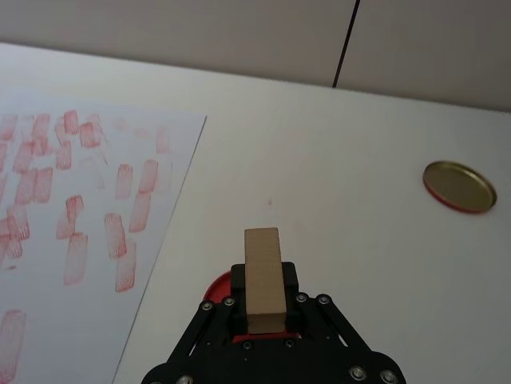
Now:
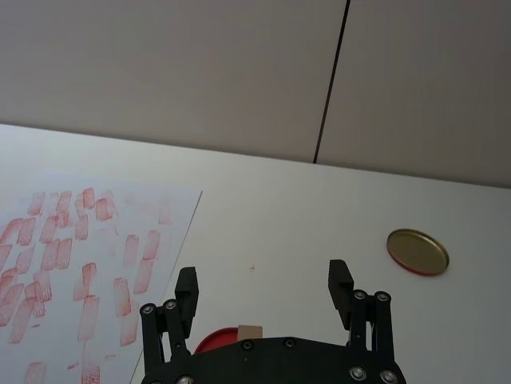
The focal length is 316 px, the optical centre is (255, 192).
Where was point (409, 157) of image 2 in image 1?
[449, 80]
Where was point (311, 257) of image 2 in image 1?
[338, 192]
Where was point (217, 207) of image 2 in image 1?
[225, 135]
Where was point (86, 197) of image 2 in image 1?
[68, 121]
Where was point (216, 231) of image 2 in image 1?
[225, 161]
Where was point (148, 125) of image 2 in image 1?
[138, 38]
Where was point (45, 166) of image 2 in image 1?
[15, 84]
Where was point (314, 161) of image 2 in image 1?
[333, 85]
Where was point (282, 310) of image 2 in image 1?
[306, 251]
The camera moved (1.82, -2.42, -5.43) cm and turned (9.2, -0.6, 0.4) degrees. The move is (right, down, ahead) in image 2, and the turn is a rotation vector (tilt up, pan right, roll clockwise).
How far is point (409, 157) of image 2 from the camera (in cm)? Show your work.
In image 1: (449, 80)
Lens distortion: small
Corrected for the turn = (449, 80) rotated by (-9.2, 0.6, -0.4) degrees = (445, 133)
Disparity in x = 445 - 409 = 36 px
Pixels from centre = 445 - 255 = 190 px
Depth = (focal length * move right - pixels from centre * move ahead) / disparity = (316 * 1.82 - 190 * (-5.43)) / 36 = (575.12 - (-1031.7)) / 36 = 1606.82 / 36 = 44.6 cm
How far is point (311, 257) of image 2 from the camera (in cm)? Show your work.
In image 1: (338, 192)
Lens distortion: small
Corrected for the turn = (338, 192) rotated by (-9.2, 0.6, -0.4) degrees = (343, 243)
Disparity in x = 343 - 311 = 32 px
Pixels from centre = 343 - 255 = 88 px
Depth = (focal length * move right - pixels from centre * move ahead) / disparity = (316 * 1.82 - 88 * (-5.43)) / 32 = (575.12 - (-477.84)) / 32 = 1052.96 / 32 = 32.9 cm
